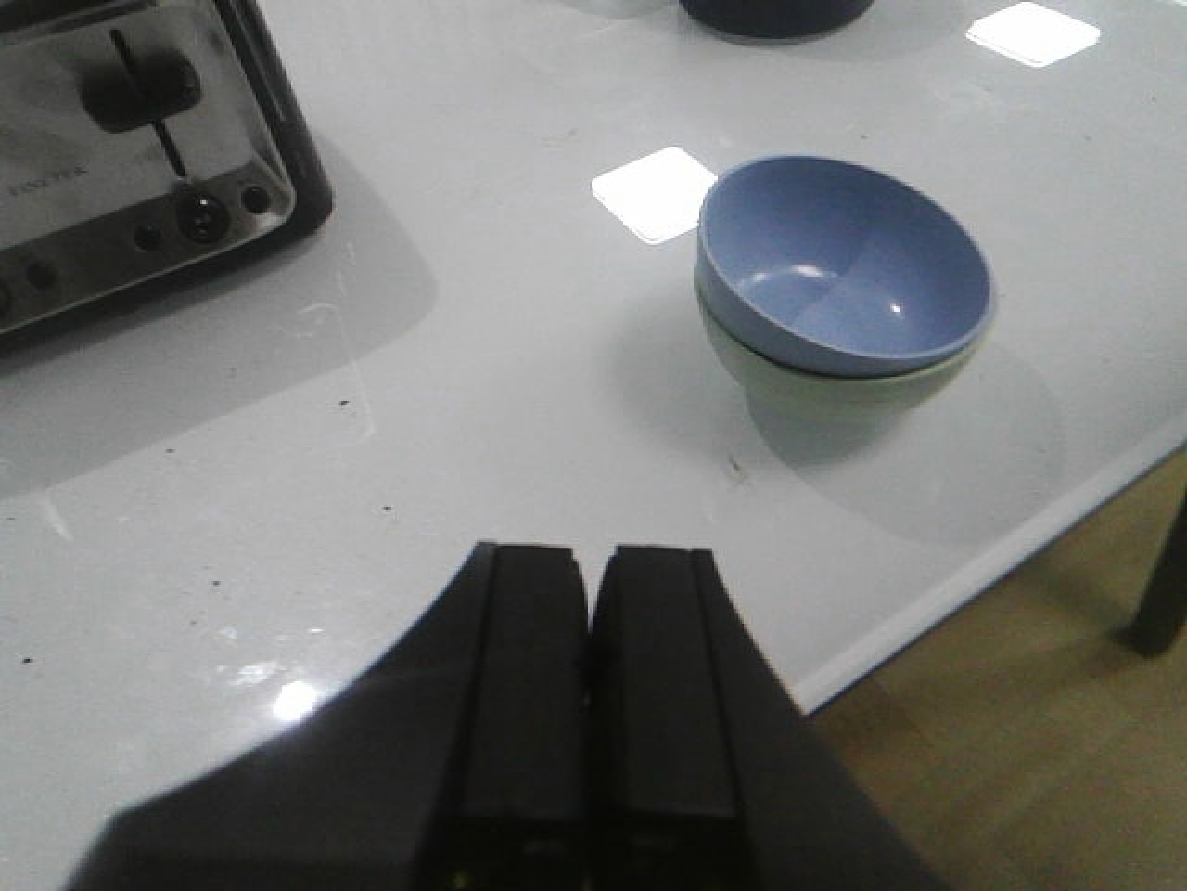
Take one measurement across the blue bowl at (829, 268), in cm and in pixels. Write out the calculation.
Actual size: about 13.5 cm
Opposite edges: (696, 267), (985, 267)
Size in pixels = 985 - 696 = 289 px
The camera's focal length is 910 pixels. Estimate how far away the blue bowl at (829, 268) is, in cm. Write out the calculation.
Depth = focal length * actual size / size in pixels = 910 * 13.5 / 289 = 42.5 cm
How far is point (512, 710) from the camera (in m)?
0.082
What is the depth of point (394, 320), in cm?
51.1
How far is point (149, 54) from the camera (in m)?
0.449
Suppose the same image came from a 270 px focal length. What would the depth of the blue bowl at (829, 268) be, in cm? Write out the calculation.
Depth = focal length * actual size / size in pixels = 270 * 13.5 / 289 = 12.6 cm
